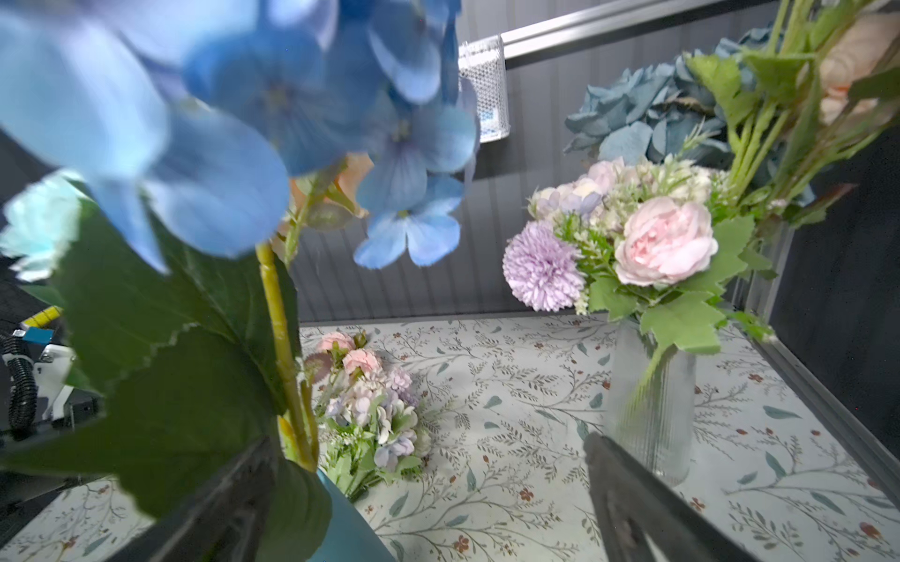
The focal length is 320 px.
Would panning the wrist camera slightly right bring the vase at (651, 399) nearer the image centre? yes
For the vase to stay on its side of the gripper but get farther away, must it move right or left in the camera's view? right
